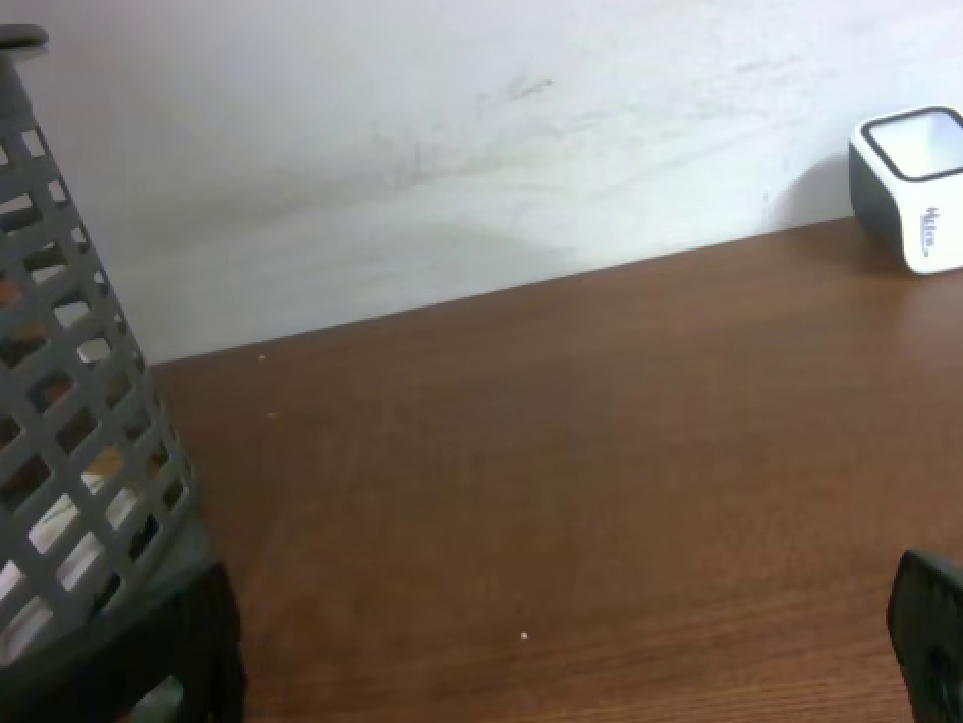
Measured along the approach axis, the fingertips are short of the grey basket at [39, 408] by 17.9 centimeters.
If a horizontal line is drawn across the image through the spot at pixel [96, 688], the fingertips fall above it.
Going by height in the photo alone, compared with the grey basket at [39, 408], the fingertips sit lower.
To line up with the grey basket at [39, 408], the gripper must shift left.
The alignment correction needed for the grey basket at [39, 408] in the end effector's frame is 23.4 centimeters to the left and 7.5 centimeters down.
